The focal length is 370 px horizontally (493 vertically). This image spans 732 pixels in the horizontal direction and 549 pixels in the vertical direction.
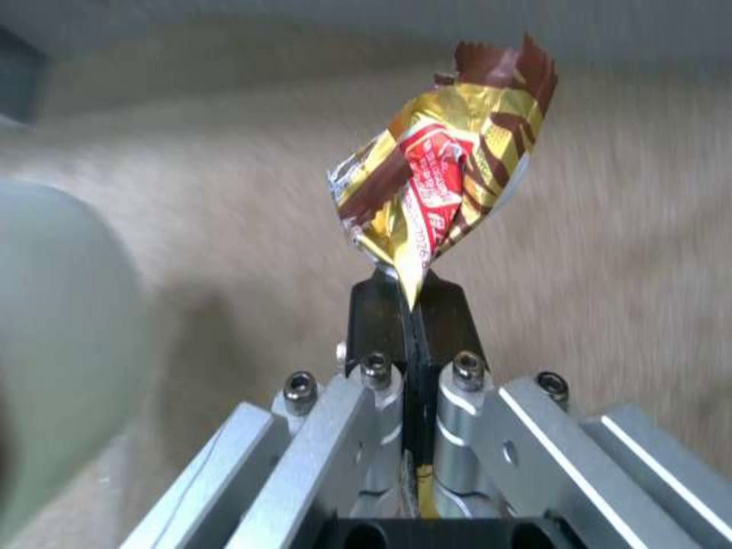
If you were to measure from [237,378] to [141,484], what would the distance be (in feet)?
0.466

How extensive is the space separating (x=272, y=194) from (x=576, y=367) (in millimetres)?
322

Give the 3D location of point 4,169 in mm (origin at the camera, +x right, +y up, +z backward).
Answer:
(-572, 118, -573)

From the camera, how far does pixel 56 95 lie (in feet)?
1.817

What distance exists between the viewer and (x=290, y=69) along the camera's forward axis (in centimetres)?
42.3

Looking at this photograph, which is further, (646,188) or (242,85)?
(242,85)

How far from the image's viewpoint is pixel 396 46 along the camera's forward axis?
38.2 centimetres

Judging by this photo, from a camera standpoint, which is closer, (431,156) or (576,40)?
(431,156)

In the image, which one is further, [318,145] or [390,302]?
[318,145]

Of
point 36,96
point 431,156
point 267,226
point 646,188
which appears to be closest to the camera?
point 431,156

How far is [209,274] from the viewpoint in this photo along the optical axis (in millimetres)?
423

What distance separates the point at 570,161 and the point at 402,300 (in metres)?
0.268

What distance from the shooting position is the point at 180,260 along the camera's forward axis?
1.441 feet

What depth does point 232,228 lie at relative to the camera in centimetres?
42.3

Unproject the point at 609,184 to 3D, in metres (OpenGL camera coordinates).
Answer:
(0.197, 0.053, -0.306)

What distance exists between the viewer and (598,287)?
30.1cm

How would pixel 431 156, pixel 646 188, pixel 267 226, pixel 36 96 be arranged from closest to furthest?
pixel 431 156, pixel 646 188, pixel 267 226, pixel 36 96

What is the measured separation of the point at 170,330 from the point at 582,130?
1.477ft

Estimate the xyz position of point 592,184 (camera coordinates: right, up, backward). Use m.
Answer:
(0.186, 0.054, -0.311)

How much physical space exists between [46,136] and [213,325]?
39.4cm

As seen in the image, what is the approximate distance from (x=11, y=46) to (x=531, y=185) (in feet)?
2.451

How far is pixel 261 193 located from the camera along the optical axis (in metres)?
0.418

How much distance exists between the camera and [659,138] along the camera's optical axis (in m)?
0.298
